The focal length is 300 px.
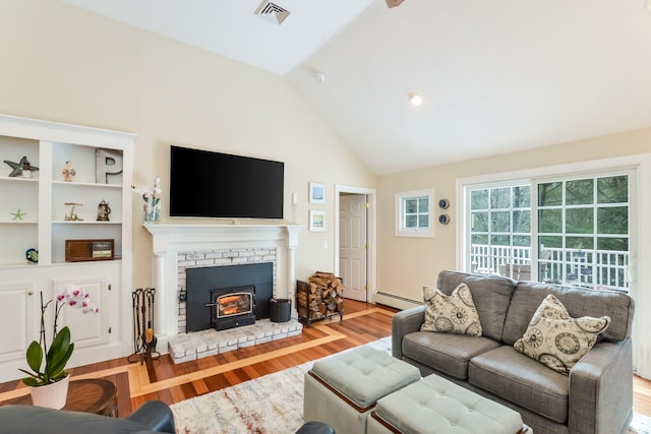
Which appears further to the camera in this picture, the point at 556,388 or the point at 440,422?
the point at 556,388

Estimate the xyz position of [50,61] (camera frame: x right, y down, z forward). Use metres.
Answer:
(-2.68, -1.52, 2.96)

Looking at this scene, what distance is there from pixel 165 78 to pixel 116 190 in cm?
141

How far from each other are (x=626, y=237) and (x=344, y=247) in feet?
13.1

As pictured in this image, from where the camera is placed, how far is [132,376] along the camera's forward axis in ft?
9.33

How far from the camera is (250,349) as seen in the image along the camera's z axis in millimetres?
3504

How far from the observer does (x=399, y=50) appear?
3264 millimetres

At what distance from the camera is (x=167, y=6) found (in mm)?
3057

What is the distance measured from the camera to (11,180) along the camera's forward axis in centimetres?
283

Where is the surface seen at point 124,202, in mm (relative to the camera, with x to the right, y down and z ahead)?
(-2137, -151, 3230)

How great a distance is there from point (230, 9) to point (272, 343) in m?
3.70

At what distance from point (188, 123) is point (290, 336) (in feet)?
9.71

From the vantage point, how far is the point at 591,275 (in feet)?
10.8

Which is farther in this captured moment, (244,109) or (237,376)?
(244,109)

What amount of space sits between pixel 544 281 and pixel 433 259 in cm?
145

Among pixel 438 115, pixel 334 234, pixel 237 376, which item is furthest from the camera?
pixel 334 234

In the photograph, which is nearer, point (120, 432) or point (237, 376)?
point (120, 432)

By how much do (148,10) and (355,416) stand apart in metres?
4.05

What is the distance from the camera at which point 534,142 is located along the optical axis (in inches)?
142

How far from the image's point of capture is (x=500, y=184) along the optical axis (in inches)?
159

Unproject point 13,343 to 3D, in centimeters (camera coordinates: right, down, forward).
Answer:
(-281, 114, 274)

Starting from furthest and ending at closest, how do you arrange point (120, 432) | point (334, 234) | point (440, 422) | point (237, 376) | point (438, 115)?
point (334, 234)
point (438, 115)
point (237, 376)
point (440, 422)
point (120, 432)

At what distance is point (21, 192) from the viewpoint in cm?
295
